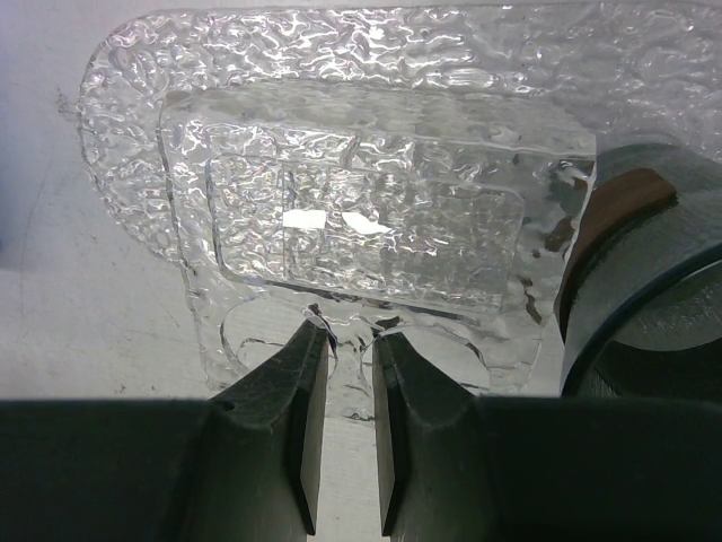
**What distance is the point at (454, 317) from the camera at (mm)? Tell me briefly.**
The distance from the camera to the point at (454, 317) is 114 millimeters.

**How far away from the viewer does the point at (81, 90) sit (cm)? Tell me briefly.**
The camera is separated from the point at (81, 90) by 20 centimeters.

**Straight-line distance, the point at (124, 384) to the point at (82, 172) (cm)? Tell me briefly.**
Measured in 3D, the distance from the point at (124, 384) to the point at (82, 172) is 14 centimeters.

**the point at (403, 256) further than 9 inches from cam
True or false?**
False

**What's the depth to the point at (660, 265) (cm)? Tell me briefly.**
Measured from the camera, the point at (660, 265) is 7 centimeters away.

